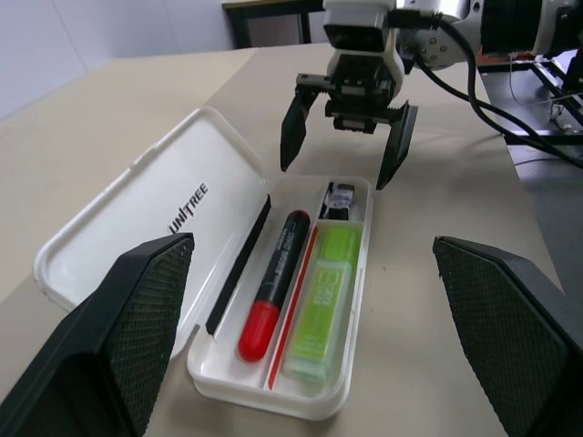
> If the robot picked up the case @ <199, 182>, which horizontal direction would it need to carry it to reach the green marker @ <308, 357>?
Right.
> Does the green marker @ <308, 357> span more than 4.9cm in width?
No.
> To land on the red marker @ <264, 314>, should the case @ <199, 182> move up or down on screen?
Down.
> Which way, up or down in the image, would the green marker @ <308, 357> have to slide to end up at the case @ <199, 182>?
Up.
> Does the red marker @ <264, 314> measure less than 2.9cm in width?
Yes.
